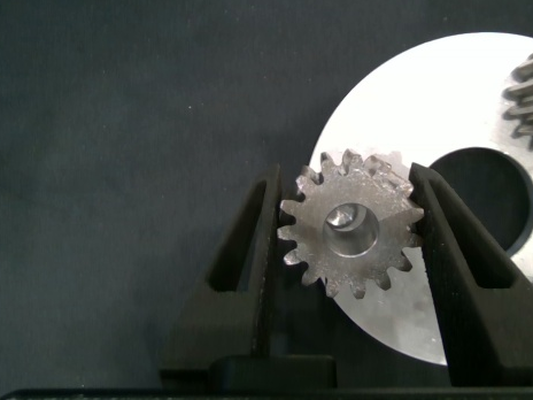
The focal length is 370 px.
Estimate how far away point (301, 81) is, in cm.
16.2
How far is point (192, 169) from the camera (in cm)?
17.3
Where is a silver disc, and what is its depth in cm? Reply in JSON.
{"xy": [423, 108], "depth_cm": 15.3}
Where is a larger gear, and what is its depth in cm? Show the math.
Pixel: (339, 243)
Edges: (323, 280), (383, 161)
Span in pixels = sqrt((383 - 323)**2 + (280 - 161)**2) = 133 px
Physical span ~ 3.8 cm
Distance = focal length * physical span / span in pixels = 370 * 3.8 / 133 = 10.6 cm
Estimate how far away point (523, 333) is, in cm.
6.7
